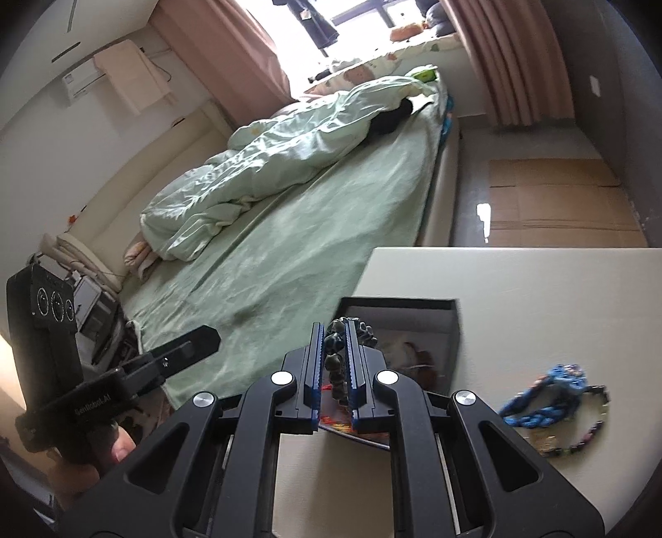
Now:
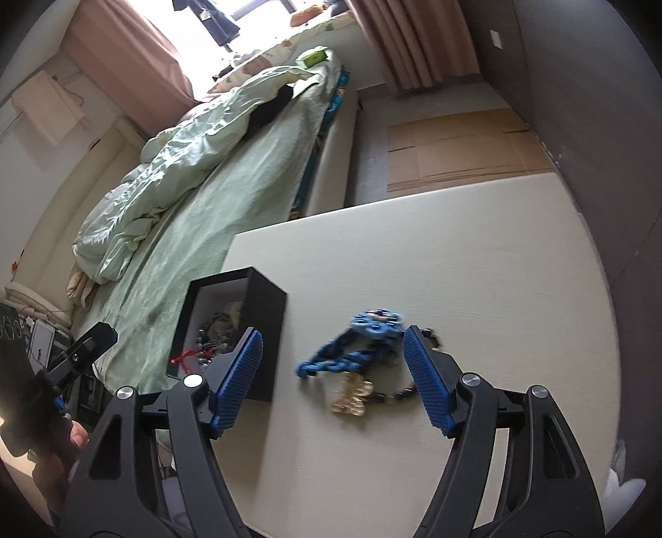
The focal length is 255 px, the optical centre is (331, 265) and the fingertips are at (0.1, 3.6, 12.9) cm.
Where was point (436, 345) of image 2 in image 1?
[605, 401]
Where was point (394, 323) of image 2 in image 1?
[583, 379]
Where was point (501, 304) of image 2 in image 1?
[648, 365]
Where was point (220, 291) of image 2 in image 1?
[381, 316]
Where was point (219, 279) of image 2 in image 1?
[389, 303]
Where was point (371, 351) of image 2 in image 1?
[563, 406]
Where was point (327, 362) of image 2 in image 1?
[519, 417]
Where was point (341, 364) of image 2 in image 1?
[534, 419]
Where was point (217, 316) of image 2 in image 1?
[368, 342]
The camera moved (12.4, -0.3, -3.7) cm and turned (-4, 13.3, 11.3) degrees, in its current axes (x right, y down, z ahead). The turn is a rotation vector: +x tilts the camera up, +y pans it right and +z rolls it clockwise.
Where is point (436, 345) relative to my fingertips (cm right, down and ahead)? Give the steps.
Same point in image 1: (605, 401)
Lens distortion: too large to triangulate
Estimated depth ≈ 17.3 cm
Right of the camera ≈ 7.9 cm
Down from the camera ≈ 6.0 cm
Offset = (right, down, depth) - fingertips = (7.9, 6.0, 17.3) - (0.1, 3.6, 12.9) = (7.8, 2.4, 4.4) cm
Between the fingers? no
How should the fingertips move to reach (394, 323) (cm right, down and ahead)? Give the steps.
Same point in image 1: (583, 379)
Lens distortion: too large to triangulate
Estimated depth ≈ 18.7 cm
Right of the camera ≈ 4.8 cm
Down from the camera ≈ 4.4 cm
Offset = (right, down, depth) - fingertips = (4.8, 4.4, 18.7) - (0.1, 3.6, 12.9) = (4.7, 0.8, 5.8) cm
Between the fingers? no
